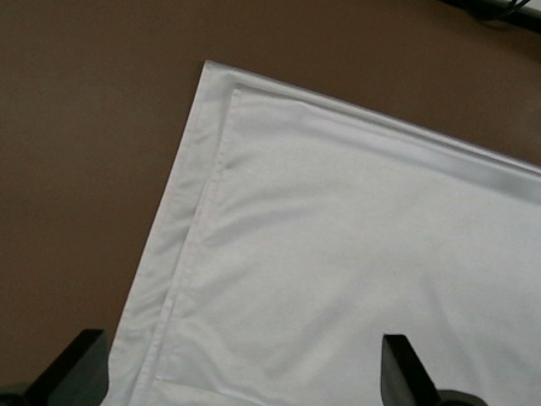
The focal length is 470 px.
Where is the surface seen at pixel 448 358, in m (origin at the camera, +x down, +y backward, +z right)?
(0.184, -0.559, 0.211)

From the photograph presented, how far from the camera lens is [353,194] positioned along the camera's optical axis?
550mm

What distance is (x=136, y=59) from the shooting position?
542 millimetres

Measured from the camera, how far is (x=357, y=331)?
1.819 ft

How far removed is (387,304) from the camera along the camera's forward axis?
1.820 feet

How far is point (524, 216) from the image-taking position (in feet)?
1.825

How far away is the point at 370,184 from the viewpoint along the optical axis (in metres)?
0.550

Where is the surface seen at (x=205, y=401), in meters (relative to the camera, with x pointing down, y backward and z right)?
(0.230, -0.551, -0.075)

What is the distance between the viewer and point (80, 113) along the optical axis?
542 mm

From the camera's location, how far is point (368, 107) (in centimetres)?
55.0

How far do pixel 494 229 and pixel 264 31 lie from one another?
14.26 inches

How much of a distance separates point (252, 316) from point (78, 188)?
0.250 meters

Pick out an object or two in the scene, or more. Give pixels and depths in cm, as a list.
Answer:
- cloth (392,246): 55.3 cm

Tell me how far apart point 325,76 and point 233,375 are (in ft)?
1.203

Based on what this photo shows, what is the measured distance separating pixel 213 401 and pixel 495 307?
13.80 inches
